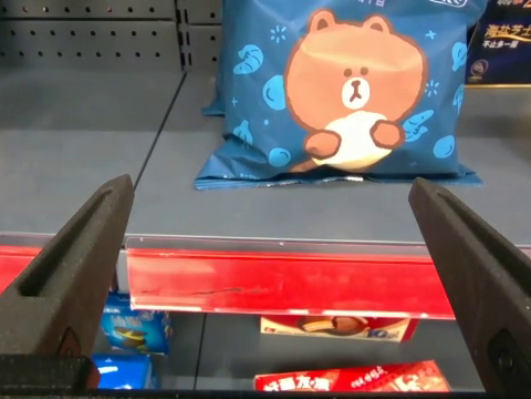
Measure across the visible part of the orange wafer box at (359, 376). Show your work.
Real size ≈ 24.9 cm
Edge pixels: (257, 376), (443, 376)
Size in the image = 443 − 257 = 186 px
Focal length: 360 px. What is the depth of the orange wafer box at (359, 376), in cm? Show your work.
Distance = focal length × real size ÷ size in the image = 360 × 24.9 ÷ 186 = 48.2 cm
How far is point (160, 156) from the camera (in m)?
0.309
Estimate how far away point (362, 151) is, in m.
0.269
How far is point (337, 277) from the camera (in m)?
0.234
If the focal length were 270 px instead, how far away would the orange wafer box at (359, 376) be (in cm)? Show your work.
Distance = focal length × real size ÷ size in the image = 270 × 24.9 ÷ 186 = 36.1 cm
